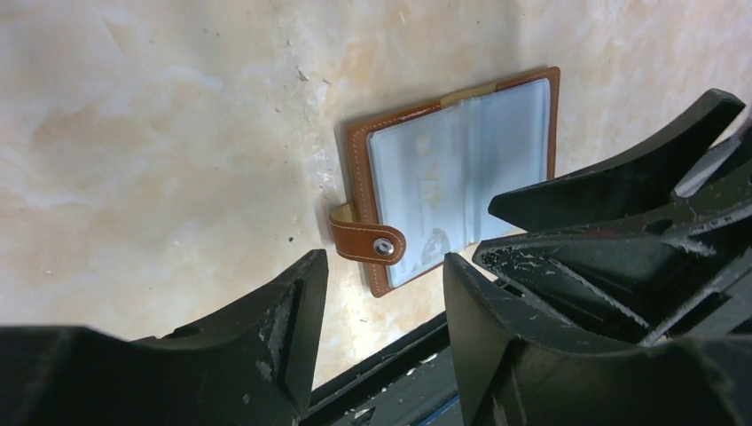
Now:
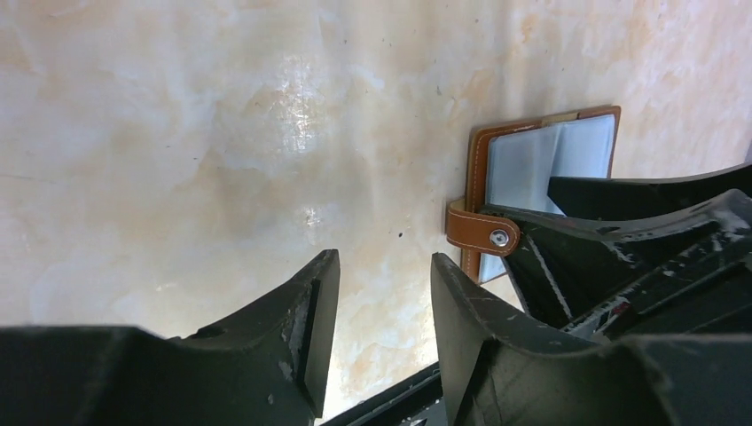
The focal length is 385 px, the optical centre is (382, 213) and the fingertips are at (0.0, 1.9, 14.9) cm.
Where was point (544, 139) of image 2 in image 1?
[448, 121]
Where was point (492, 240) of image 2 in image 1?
[377, 249]
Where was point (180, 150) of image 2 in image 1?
out of view
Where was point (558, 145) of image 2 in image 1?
[471, 124]
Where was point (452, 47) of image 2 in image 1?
[309, 21]
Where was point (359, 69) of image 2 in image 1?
[181, 70]
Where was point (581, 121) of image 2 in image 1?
[500, 92]
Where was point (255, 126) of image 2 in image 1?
[57, 158]
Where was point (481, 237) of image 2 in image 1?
[366, 247]
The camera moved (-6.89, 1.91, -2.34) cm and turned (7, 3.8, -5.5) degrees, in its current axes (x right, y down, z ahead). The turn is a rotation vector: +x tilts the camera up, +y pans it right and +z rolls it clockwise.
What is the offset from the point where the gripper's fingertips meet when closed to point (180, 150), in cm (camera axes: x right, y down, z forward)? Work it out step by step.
Same point in image 1: out of view, so can't triangulate
Depth by eye ≈ 13.4 cm
Right of the camera = (x - centre x) × depth / focal length = (180 - 382) × 13.4 / 385 = -7.0 cm
Down from the camera = (y - centre y) × depth / focal length = (150 - 213) × 13.4 / 385 = -2.2 cm
From the fingertips = (right, down, depth) - fingertips = (-7.0, -2.2, 13.4) - (0.0, 1.9, 14.9) = (-7.0, -4.1, -1.5) cm
Between the fingers? no
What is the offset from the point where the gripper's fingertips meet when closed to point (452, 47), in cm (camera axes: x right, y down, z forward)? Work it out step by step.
Same point in image 1: (309, 21)
Lens distortion: small
Without the rotation = (309, 21) rotated by (-7, -3.8, 5.5) degrees = (303, 68)
Disparity in x = 303 - 452 = -149 px
Pixels from centre = 303 - 382 = -79 px
Depth = (focal length × move right - pixels from centre × move ahead) / disparity = (385 × (-6.89) - (-79) × (-2.34)) / (-149) = (-2652.65 - 184.86) / (-149) = -2837.51 / (-149) = 19.0 cm
Right of the camera = (x - centre x) × depth / focal length = (452 - 382) × 19.0 / 385 = 3.5 cm
Down from the camera = (y - centre y) × depth / focal length = (47 - 213) × 19.0 / 385 = -8.2 cm
From the fingertips = (right, down, depth) - fingertips = (3.5, -8.2, 19.0) - (0.0, 1.9, 14.9) = (3.5, -10.1, 4.1) cm
Between the fingers? no
